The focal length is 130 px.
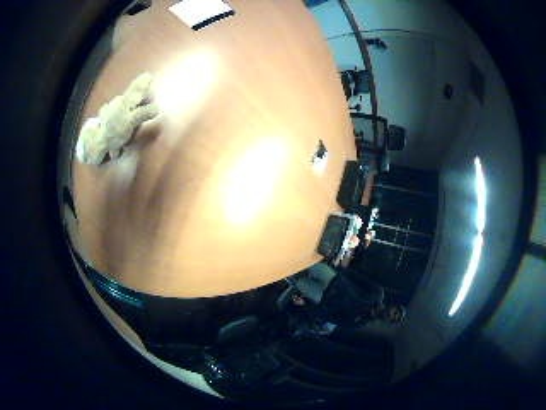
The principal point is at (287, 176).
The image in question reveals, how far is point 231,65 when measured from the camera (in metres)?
0.247

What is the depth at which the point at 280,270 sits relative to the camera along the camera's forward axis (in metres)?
0.548

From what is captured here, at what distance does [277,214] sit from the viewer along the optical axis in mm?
475

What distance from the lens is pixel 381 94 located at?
1.963 m

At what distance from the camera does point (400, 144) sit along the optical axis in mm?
1034

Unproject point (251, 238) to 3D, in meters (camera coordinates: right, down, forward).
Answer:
(-0.122, 0.215, 0.387)

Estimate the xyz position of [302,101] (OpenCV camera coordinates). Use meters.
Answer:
(0.063, -0.308, 0.498)

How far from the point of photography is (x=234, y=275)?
13.26 inches

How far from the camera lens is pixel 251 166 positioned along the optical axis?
0.358m

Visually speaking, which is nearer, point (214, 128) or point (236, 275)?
point (214, 128)

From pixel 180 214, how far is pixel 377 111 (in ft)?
11.520

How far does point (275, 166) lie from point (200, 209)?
0.866 ft

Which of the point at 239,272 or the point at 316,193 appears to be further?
the point at 316,193

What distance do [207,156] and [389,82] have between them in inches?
119.37

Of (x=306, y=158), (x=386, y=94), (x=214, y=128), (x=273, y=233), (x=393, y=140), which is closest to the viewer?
(x=214, y=128)

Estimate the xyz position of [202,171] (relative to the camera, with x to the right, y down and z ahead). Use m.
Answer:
(-0.193, -0.005, 0.251)

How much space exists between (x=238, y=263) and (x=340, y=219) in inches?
31.11

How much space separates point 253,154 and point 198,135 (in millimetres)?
157

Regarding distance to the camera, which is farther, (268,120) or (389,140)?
(389,140)

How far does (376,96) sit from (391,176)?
3014mm

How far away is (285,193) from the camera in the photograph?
0.498 m

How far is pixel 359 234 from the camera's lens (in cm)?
126.6

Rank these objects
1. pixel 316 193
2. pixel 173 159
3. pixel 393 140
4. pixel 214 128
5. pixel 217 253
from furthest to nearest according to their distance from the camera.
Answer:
pixel 393 140
pixel 316 193
pixel 217 253
pixel 214 128
pixel 173 159
